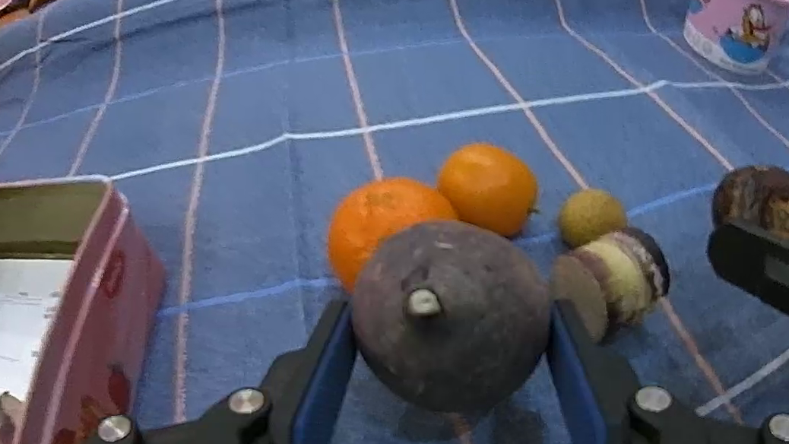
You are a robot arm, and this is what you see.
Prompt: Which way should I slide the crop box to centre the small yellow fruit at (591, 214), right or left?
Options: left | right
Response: right

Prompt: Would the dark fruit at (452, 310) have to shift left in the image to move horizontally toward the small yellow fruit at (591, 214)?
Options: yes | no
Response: no

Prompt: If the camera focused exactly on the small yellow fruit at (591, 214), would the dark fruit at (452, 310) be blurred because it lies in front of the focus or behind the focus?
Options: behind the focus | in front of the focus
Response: in front of the focus

